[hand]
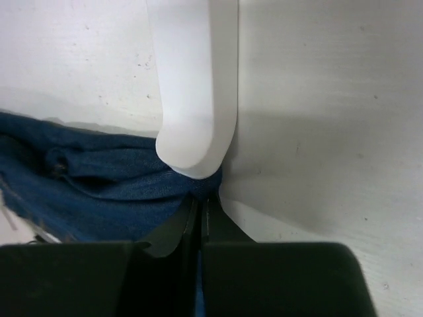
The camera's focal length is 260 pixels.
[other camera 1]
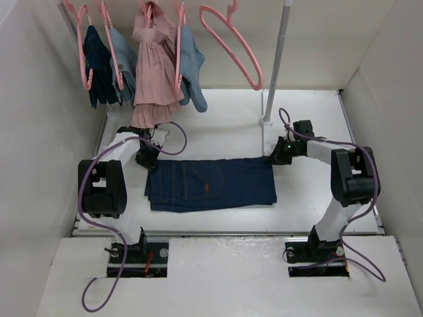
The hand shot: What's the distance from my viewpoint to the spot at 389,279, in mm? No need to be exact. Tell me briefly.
Somewhere near 113 millimeters.

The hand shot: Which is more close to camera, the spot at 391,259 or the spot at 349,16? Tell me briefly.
It looks like the spot at 349,16 is nearer.

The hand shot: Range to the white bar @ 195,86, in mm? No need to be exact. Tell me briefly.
Approximately 107 millimeters.

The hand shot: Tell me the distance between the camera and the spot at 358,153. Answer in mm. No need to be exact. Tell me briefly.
Looks like 96 millimeters.

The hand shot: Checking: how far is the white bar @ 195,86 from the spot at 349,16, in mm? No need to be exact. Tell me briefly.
~58 millimeters

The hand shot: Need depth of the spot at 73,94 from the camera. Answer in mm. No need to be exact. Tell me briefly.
195 millimeters from the camera.

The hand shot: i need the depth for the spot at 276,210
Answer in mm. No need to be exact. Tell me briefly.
Estimated at 132 millimeters.

